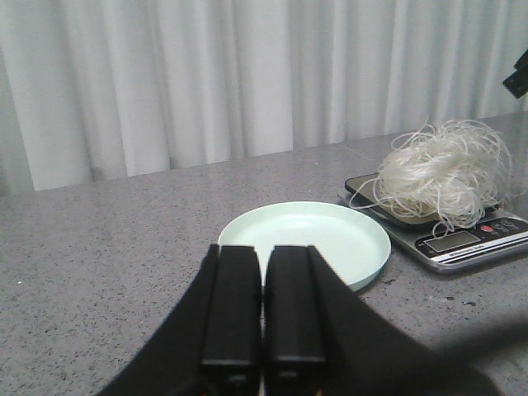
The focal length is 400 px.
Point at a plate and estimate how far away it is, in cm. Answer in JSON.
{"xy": [363, 260], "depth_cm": 42.2}
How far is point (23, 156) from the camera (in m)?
0.67
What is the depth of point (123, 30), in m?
0.63
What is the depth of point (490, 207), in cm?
45.8
